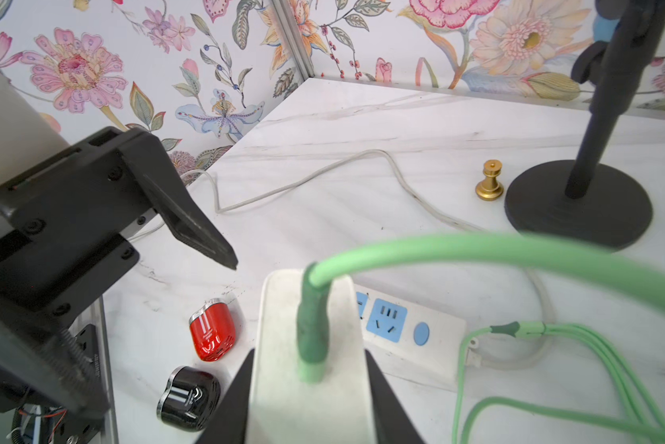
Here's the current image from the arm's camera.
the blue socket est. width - 3.3 cm.
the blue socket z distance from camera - 26.8 cm.
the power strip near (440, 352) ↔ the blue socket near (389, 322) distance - 4.9 cm.
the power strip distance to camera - 23.6 cm.
